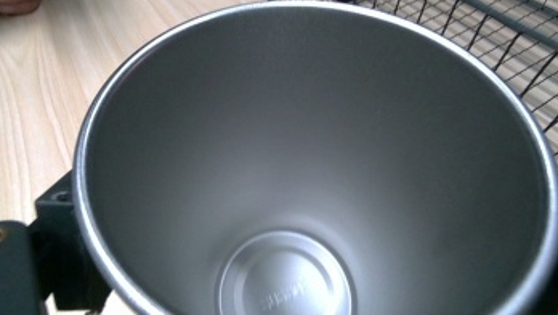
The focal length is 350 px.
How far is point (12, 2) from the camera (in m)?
0.311
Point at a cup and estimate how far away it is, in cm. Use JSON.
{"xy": [316, 171], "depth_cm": 10.6}
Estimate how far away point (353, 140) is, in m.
0.097
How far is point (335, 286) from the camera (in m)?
0.105
